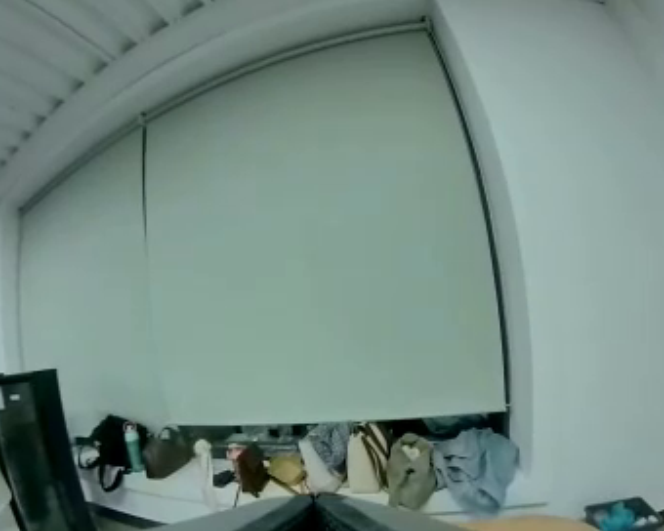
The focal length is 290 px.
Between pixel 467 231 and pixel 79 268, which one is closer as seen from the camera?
pixel 467 231

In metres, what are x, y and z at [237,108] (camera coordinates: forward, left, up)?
(1.616, 0.516, 0.910)

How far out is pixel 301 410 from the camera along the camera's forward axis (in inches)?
48.23

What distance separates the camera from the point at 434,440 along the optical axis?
4.061 feet

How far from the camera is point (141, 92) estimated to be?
5.315 feet

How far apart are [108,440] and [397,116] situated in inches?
93.01

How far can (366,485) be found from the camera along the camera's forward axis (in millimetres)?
922

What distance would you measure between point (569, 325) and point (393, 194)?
0.882 meters

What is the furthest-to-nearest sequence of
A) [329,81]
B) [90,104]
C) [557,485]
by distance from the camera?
[90,104] > [329,81] > [557,485]

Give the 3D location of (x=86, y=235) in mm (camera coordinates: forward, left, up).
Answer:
(1732, 1681, 300)

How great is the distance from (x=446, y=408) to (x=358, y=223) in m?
0.897

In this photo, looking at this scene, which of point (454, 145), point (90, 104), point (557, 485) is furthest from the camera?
point (90, 104)

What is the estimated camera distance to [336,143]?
1443mm

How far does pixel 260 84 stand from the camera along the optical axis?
1.617 metres

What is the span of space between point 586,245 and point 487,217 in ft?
1.383

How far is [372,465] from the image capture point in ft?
3.096

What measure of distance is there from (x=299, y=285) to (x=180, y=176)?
3.226ft

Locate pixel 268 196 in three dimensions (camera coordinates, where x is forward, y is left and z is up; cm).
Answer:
(146.0, 30.6, 34.6)

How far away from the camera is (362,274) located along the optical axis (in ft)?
4.249

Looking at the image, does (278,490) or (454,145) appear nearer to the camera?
(278,490)

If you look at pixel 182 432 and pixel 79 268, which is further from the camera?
pixel 79 268

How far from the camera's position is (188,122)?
168.3cm

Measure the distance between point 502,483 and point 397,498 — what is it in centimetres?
40.6
